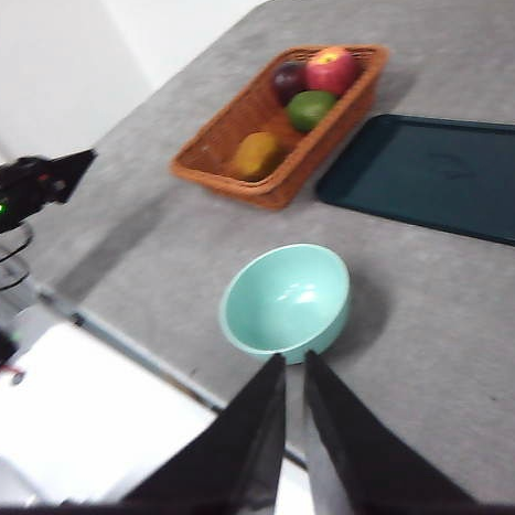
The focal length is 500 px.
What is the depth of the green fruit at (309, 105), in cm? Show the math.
Real span ≈ 5.9 cm
Opposite edges: (291, 124), (324, 91)
Span in the image = sqrt((324 - 291)^2 + (124 - 91)^2) = 47 px
Depth = focal length * real span / span in the image = 500 * 5.9 / 47 = 62.8 cm
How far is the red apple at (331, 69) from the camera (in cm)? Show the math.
Real span ≈ 6.9 cm
Opposite edges: (306, 63), (356, 75)
Span in the image = sqrt((356 - 306)^2 + (75 - 63)^2) = 51 px
Depth = focal length * real span / span in the image = 500 * 6.9 / 51 = 67.6 cm
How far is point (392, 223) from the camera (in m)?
0.534
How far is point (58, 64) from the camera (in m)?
1.472
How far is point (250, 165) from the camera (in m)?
0.611
